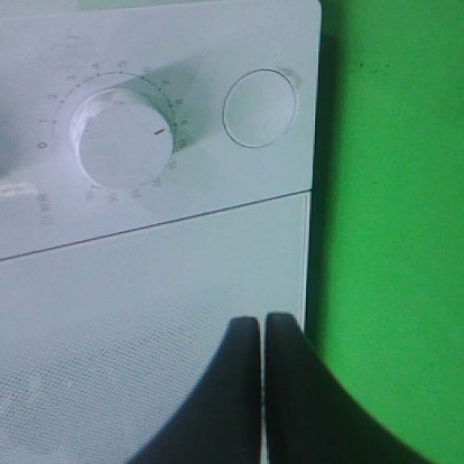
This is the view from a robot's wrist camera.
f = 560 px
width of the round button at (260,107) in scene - 34 millimeters
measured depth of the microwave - 203 millimeters
